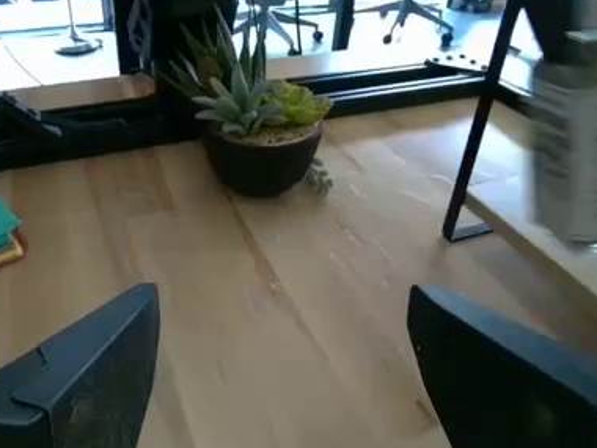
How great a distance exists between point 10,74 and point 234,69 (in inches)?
101.71

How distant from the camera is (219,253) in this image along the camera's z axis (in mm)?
368

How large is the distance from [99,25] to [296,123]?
314.5cm

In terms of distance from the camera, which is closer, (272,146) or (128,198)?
(272,146)

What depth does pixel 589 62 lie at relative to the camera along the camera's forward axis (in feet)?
0.64

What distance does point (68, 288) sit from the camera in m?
0.33

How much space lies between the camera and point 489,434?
8.2 cm

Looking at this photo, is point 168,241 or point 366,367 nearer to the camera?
point 366,367

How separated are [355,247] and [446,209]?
0.10 meters

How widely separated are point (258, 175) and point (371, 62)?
1.082 ft

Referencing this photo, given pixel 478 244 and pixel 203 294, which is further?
pixel 478 244

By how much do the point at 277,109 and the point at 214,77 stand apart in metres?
0.05

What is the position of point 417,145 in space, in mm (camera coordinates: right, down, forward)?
(116, -79, 522)

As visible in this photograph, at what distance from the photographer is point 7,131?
1.380 ft

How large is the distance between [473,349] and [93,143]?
444 millimetres

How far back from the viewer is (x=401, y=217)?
1.384 feet

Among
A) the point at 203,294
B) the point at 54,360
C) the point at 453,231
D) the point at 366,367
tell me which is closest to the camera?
the point at 54,360

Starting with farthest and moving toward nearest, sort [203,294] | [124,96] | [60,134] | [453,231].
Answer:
[124,96] → [60,134] → [453,231] → [203,294]

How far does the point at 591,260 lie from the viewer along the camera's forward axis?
0.33m

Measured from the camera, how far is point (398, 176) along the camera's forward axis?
47.0cm

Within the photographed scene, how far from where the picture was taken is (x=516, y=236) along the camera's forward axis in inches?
13.44

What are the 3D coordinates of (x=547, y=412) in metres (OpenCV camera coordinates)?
(0.032, 0.024, 0.070)

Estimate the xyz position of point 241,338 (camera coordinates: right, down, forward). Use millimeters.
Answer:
(-36, 70, 308)
